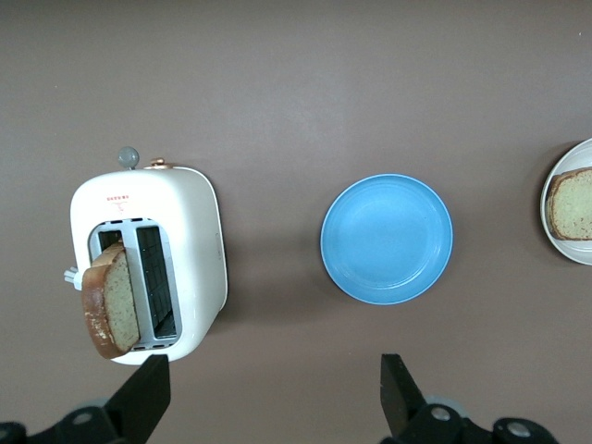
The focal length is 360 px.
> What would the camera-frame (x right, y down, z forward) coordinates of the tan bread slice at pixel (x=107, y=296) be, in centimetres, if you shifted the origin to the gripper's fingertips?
(-17.4, 0.6, 17.8)
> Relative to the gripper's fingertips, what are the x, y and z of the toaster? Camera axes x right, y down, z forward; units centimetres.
(-14.1, -8.1, 21.7)
